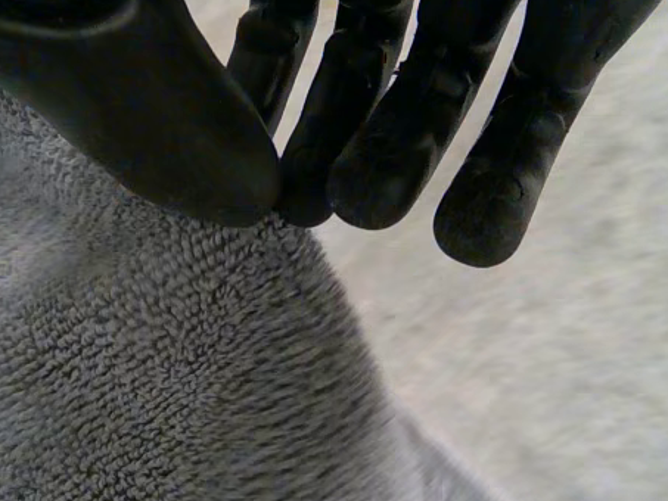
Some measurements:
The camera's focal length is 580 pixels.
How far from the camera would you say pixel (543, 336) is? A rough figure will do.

Roughly 668 millimetres

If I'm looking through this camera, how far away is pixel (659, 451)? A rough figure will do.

Roughly 615 millimetres

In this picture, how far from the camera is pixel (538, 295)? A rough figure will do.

Roughly 673 millimetres

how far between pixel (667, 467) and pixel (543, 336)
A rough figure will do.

Roughly 176 millimetres

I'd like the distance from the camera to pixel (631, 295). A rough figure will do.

Roughly 633 millimetres

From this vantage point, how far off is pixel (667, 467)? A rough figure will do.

Roughly 611 millimetres

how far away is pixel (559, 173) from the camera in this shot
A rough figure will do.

Roughly 669 millimetres

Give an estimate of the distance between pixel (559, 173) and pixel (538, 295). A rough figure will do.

Roughly 139 millimetres

